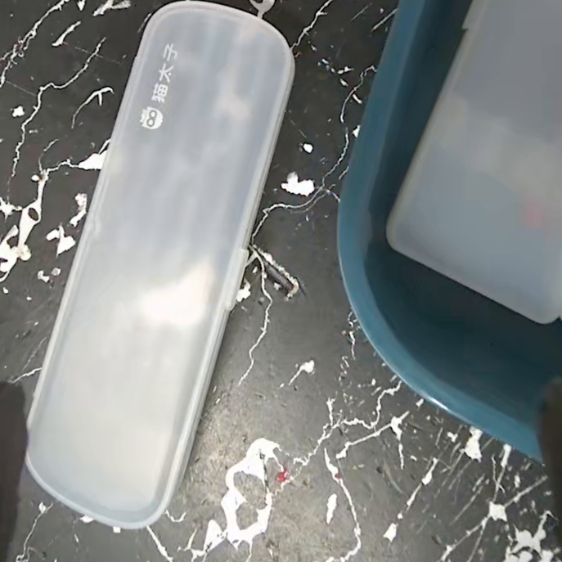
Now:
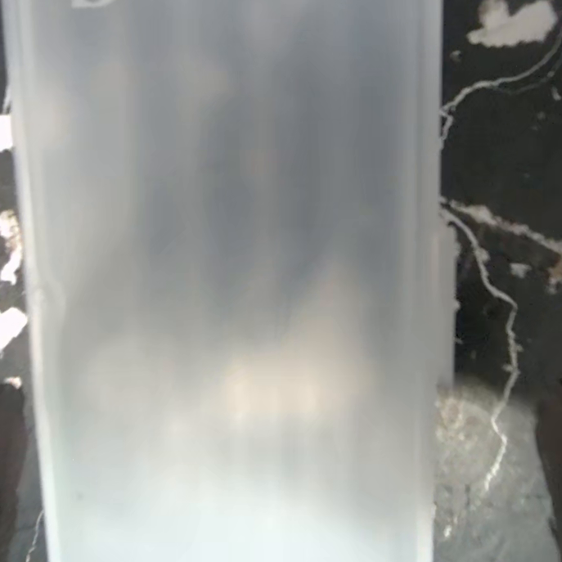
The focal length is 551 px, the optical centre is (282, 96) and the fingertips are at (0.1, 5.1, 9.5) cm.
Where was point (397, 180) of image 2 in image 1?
[237, 231]
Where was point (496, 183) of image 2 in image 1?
[276, 246]
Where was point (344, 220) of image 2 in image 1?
[213, 242]
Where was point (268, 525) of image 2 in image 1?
[144, 366]
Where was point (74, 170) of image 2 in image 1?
[121, 184]
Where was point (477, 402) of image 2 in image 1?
[244, 341]
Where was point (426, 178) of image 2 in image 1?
[247, 234]
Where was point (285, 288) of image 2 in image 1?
[182, 265]
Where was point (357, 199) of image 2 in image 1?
[220, 235]
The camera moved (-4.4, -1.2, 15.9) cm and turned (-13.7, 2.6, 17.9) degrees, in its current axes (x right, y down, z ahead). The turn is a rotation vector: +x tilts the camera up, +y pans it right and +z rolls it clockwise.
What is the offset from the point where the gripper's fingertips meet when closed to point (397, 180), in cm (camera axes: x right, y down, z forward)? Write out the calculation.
Same point in image 1: (237, 231)
Lens distortion: small
With the camera's turn undone = (237, 231) rotated by (13.7, -2.6, -17.9) degrees = (236, 110)
Shift in x = 236 - 397 = -161 px
Pixels from centre = 236 - 282 = -46 px
Depth = (focal length * move right - pixels from centre * move ahead) / shift = (551 * (-4.4) - (-46) * 15.9) / (-161) = (-2424.4 - (-731.4)) / (-161) = -1693 / (-161) = 10.5 cm
Right of the camera = (x - centre x) * depth / focal length = (397 - 282) * 10.5 / 551 = 2.2 cm
Down from the camera = (y - centre y) * depth / focal length = (180 - 96) * 10.5 / 551 = 1.6 cm
From the fingertips = (right, down, depth) - fingertips = (2.2, 1.6, 10.5) - (0.1, 5.1, 9.5) = (2.1, -3.5, 1.0) cm
Between the fingers? no
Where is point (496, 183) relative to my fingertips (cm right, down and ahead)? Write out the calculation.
Same point in image 1: (276, 246)
Lens distortion: small
With the camera's turn undone = (276, 246) rotated by (13.7, -2.6, -17.9) degrees = (277, 111)
Shift in x = 277 - 496 = -219 px
Pixels from centre = 277 - 282 = -5 px
Depth = (focal length * move right - pixels from centre * move ahead) / shift = (551 * (-4.4) - (-5) * 15.9) / (-219) = (-2424.4 - (-79.5)) / (-219) = -2344.9 / (-219) = 10.7 cm
Right of the camera = (x - centre x) * depth / focal length = (496 - 282) * 10.7 / 551 = 4.2 cm
Down from the camera = (y - centre y) * depth / focal length = (183 - 96) * 10.7 / 551 = 1.7 cm
From the fingertips = (right, down, depth) - fingertips = (4.2, 1.7, 10.7) - (0.1, 5.1, 9.5) = (4.1, -3.4, 1.2) cm
Between the fingers? no
